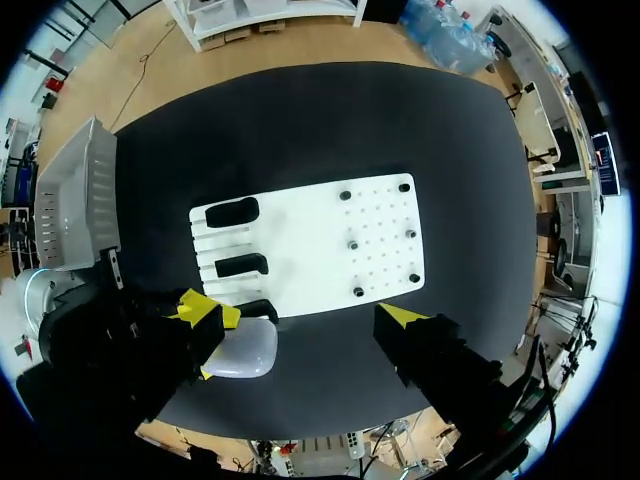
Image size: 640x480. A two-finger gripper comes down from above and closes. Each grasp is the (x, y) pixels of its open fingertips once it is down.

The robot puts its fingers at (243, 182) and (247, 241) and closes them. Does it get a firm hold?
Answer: Yes

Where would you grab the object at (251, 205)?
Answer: [[232, 193], [239, 234]]

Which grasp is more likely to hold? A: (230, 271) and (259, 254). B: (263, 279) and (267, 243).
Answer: B

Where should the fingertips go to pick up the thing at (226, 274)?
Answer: [[242, 245], [247, 280]]

